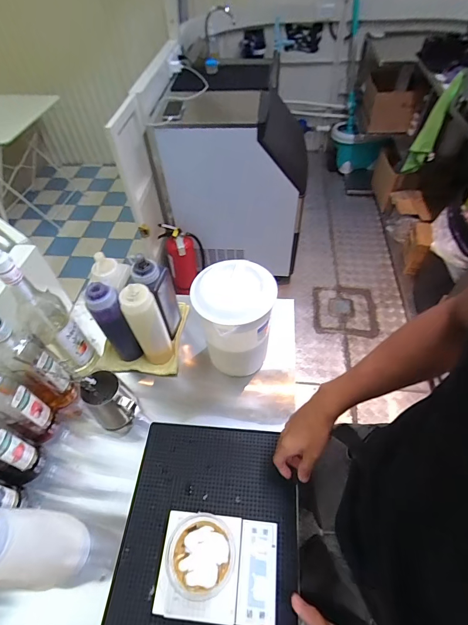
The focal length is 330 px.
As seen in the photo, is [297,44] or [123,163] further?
[297,44]

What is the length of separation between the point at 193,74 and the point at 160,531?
1.778 metres

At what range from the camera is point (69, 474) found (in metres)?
0.748

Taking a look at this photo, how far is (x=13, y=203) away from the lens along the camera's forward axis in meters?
2.253

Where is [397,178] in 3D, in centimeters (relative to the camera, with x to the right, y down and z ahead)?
(92.5, -75.6, 185.8)

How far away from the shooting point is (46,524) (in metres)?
0.476

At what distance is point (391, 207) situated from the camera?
2054mm

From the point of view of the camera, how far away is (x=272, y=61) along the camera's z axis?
6.395ft

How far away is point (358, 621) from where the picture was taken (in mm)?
440

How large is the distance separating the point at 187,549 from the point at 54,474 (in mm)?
405

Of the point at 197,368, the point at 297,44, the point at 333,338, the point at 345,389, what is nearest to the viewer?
the point at 345,389

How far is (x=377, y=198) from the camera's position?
214.3 cm

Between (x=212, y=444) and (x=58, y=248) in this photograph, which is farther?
(x=58, y=248)

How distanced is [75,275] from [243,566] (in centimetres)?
212.6

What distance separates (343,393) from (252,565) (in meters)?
0.308

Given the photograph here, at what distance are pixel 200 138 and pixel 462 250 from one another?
1143 millimetres

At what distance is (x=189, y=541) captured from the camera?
0.461 m

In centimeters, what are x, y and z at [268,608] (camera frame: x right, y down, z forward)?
(5.1, 44.0, 49.0)

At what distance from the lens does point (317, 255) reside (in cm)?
206.1

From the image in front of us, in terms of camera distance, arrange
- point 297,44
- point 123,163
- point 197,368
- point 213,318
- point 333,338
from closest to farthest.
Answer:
point 213,318 → point 197,368 → point 123,163 → point 333,338 → point 297,44

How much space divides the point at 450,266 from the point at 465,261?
53 mm

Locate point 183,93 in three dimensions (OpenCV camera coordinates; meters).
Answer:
(-0.213, -0.928, 1.398)
